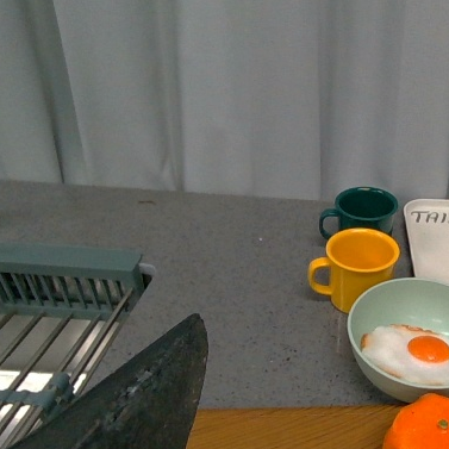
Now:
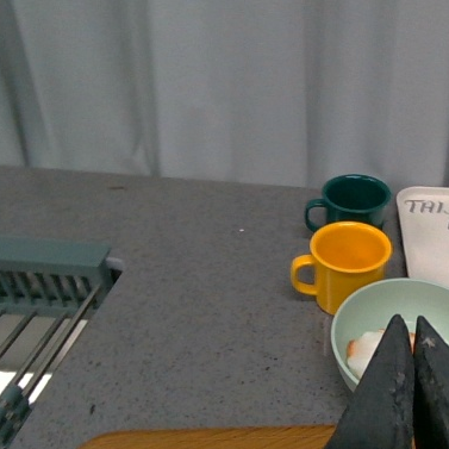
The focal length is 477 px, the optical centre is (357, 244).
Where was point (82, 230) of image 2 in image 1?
[116, 239]
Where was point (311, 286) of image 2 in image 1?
[326, 287]
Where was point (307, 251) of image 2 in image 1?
[323, 254]
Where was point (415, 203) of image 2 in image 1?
[420, 214]
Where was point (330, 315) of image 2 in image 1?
[344, 312]
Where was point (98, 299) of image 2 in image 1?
[130, 302]
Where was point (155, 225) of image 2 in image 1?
[181, 235]
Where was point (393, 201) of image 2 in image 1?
[400, 212]
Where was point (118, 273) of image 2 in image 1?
[149, 277]
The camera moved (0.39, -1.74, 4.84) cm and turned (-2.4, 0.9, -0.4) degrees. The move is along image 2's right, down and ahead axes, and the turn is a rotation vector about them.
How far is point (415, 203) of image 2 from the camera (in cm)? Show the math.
In image 1: (420, 214)
Lens distortion: small
Corrected for the turn = (420, 214) rotated by (2.4, -0.9, 0.4) degrees = (413, 194)
Disparity in y = 194 - 203 = -9 px, too small to triangulate
Depth ~ 65.4 cm
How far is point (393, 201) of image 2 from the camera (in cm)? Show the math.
In image 1: (400, 212)
Lens distortion: small
Corrected for the turn = (400, 212) rotated by (2.4, -0.9, 0.4) degrees = (393, 192)
Disparity in y = 192 - 201 = -9 px, too small to triangulate
Depth ~ 66.3 cm
